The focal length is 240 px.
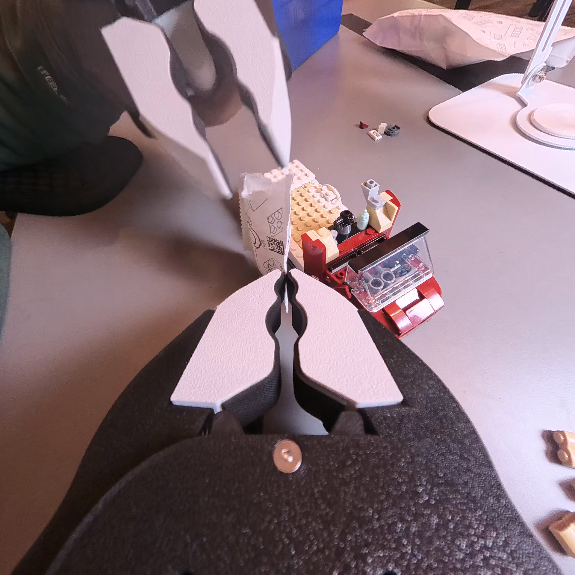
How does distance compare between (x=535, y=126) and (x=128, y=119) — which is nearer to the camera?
(x=535, y=126)

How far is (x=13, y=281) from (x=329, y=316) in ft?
0.964

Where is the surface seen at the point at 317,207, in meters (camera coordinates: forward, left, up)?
(0.205, -0.025, 0.068)

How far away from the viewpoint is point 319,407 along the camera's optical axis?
0.233ft

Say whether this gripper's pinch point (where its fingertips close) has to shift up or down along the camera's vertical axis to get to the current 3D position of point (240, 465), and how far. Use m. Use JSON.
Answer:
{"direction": "down", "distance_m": 0.044}

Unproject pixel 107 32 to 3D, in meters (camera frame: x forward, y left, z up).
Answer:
(0.115, 0.086, 0.122)

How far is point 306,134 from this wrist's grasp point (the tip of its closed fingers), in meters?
0.238

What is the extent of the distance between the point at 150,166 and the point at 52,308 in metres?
0.190

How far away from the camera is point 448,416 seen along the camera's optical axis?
61 mm

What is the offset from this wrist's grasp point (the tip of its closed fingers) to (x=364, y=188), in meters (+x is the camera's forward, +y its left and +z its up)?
(0.003, -0.047, 0.052)

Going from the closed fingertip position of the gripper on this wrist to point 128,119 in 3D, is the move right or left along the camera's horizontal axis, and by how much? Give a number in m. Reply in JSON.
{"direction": "left", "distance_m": 0.237}

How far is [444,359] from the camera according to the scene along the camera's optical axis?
0.154m

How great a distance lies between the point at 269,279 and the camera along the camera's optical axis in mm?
116

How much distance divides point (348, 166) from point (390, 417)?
0.849 feet

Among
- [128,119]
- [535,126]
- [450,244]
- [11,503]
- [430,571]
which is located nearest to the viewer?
[430,571]

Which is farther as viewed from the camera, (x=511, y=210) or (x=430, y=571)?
(x=511, y=210)

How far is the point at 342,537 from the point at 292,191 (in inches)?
8.53

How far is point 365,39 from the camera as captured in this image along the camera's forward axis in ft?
1.412

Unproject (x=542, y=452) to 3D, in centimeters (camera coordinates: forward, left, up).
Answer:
(12.6, -13.4, -8.6)

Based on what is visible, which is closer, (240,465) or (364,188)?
(240,465)

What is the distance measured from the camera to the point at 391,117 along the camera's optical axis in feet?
0.978

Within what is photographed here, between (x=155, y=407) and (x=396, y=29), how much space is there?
1.808 ft

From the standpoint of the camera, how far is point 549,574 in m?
0.039

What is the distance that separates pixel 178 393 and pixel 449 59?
50.0 centimetres

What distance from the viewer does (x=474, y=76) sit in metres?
0.330

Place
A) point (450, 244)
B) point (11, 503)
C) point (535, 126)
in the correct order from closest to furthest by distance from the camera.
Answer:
point (11, 503) < point (450, 244) < point (535, 126)

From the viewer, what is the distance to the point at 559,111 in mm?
253
